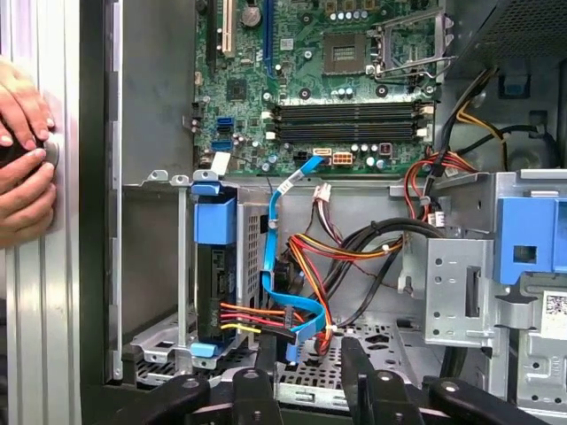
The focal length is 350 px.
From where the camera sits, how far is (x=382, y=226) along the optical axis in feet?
0.985

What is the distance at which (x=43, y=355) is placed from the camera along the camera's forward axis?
1.465 ft

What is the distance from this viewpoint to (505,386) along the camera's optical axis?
0.193 m

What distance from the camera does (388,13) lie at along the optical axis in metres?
0.337

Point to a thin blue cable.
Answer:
(271, 237)

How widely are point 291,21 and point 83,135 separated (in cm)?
24.2

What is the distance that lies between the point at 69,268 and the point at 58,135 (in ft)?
0.553

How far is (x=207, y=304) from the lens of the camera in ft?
0.770

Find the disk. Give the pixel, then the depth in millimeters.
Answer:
(213, 283), 234 millimeters

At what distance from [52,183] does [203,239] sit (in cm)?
31.7

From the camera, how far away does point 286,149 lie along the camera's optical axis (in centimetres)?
35.7

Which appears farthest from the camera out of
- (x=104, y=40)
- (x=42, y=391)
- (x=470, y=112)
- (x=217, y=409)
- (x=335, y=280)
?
(x=42, y=391)

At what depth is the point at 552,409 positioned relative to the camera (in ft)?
0.618

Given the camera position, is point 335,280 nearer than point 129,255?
No

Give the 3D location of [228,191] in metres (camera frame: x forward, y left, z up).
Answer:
(0.237, 0.037, 0.017)

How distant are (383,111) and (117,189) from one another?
0.806ft

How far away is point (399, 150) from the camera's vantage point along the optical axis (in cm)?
33.9

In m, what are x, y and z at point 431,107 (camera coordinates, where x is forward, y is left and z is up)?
(0.315, -0.133, 0.099)

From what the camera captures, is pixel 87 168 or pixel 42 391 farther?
pixel 42 391
